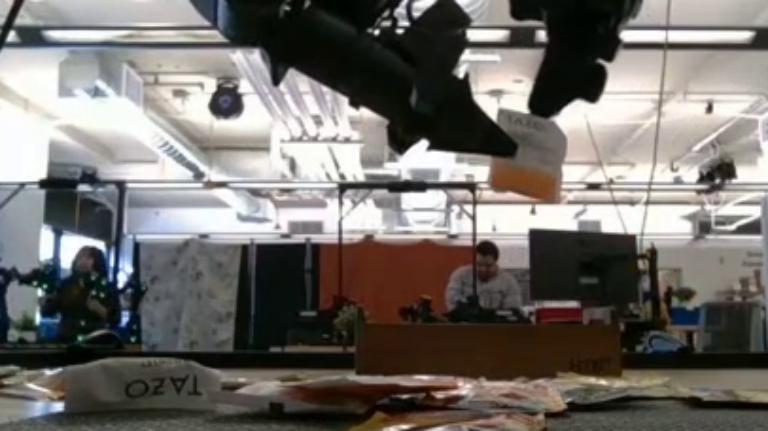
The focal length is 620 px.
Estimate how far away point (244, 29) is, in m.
0.502
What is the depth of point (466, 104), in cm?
51.3
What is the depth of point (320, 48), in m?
0.495
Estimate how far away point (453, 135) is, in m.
0.508
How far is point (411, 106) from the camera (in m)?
0.458
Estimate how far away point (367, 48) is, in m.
0.496
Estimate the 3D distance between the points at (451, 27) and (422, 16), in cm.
7.9
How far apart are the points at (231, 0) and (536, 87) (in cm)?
25.6
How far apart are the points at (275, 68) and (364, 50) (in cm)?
7.3
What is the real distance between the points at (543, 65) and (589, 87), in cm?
7.1
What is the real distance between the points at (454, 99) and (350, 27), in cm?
10.3
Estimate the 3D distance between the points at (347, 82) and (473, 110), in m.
0.107
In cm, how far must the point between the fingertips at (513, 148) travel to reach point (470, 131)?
4.4
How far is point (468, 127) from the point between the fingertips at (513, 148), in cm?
4.6
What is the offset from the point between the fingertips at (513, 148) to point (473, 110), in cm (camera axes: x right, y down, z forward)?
-3.6, -2.8, -1.9
